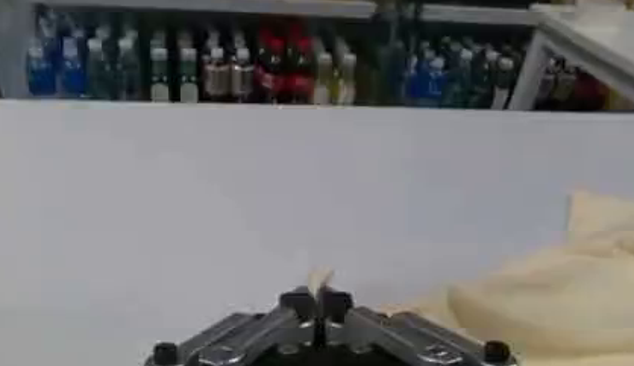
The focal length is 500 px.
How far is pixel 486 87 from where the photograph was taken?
1.493 meters

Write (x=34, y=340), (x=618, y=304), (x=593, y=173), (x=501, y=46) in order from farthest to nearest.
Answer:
1. (x=501, y=46)
2. (x=593, y=173)
3. (x=618, y=304)
4. (x=34, y=340)

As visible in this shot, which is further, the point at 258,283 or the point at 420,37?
the point at 420,37

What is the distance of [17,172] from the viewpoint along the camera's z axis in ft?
1.309

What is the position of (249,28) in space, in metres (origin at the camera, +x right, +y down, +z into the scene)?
(-0.193, -0.439, 1.406)

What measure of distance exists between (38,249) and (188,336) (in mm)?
129

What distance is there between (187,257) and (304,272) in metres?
0.083

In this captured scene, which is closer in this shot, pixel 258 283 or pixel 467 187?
pixel 258 283

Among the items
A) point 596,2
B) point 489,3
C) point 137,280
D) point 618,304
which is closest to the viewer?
point 137,280

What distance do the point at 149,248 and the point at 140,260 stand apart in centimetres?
1.3

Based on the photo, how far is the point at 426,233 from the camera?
41.2cm

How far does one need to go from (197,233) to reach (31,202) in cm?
13.3

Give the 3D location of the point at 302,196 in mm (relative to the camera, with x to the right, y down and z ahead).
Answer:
(-13, 12, 428)

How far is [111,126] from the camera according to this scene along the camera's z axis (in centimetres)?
47.7

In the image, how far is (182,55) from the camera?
1253 mm

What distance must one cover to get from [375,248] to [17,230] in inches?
10.34

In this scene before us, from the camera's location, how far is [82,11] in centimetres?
132.7

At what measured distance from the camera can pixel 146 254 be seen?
13.54 inches

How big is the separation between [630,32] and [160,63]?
107.5 centimetres

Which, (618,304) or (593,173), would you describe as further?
(593,173)

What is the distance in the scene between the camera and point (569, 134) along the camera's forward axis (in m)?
0.606

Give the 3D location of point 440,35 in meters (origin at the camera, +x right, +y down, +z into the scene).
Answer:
(0.373, -0.447, 1.541)

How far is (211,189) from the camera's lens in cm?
41.7
